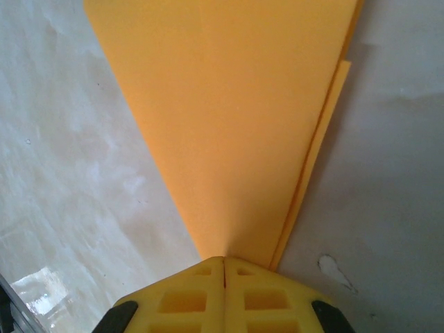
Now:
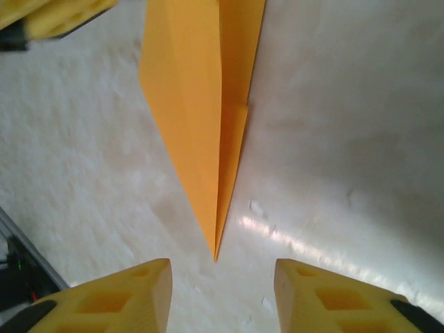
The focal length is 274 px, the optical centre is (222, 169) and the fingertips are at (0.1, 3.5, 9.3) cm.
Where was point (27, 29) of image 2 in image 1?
out of view
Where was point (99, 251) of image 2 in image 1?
[48, 265]
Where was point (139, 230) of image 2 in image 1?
[102, 252]
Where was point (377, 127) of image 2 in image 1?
out of view
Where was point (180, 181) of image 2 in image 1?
[168, 191]
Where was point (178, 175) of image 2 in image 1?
[165, 181]
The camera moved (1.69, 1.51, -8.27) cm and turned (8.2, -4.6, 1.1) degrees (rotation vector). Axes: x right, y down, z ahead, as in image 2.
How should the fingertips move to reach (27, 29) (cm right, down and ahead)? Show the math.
In image 1: out of view, so can't triangulate
Depth by eye ≈ 11.8 cm
Right of the camera = (x − centre x) × depth ÷ focal length = (27 − 222) × 11.8 ÷ 274 = -8.4 cm
Down from the camera = (y − centre y) × depth ÷ focal length = (29 − 169) × 11.8 ÷ 274 = -6.0 cm
From the fingertips = (right, down, depth) − fingertips = (-8.4, -6.0, 11.8) − (0.1, 3.5, 9.3) = (-8.5, -9.5, 2.5) cm
Between the fingers? no
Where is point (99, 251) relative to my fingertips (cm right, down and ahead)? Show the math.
In image 1: (48, 265)
Lens distortion: small
Without the rotation = (48, 265) rotated by (-8.2, 4.6, -1.1) degrees = (70, 309)
Disparity in y = 309 − 251 = 58 px
Pixels from centre = 309 − 169 = 140 px
Depth = (focal length × move down − pixels from centre × move ahead) ÷ disparity = (274 × 1.51 − 140 × (-8.27)) ÷ 58 = (413.74 − (-1157.8)) ÷ 58 = 1571.54 ÷ 58 = 27.1 cm
Right of the camera ≈ -12.3 cm
Down from the camera ≈ 8.2 cm
From the fingertips = (right, down, depth) − fingertips = (-12.3, 8.2, 27.1) − (0.1, 3.5, 9.3) = (-12.4, 4.7, 17.8) cm
Between the fingers? no
